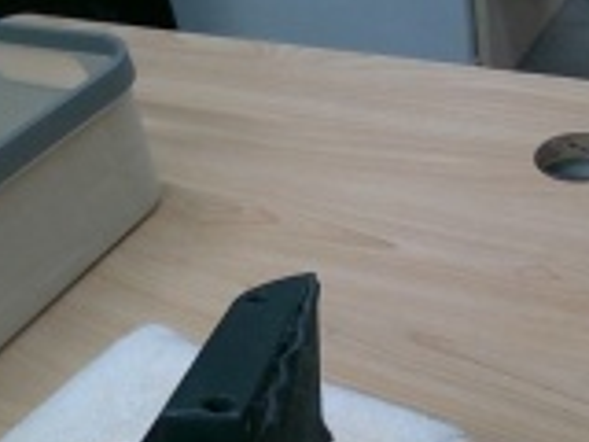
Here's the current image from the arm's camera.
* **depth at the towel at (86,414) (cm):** 27.2
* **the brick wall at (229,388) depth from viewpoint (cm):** not in view
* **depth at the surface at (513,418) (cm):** 29.4
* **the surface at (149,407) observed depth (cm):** 26.8
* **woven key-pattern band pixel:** not in frame
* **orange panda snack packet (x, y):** can't see any orange panda snack packet
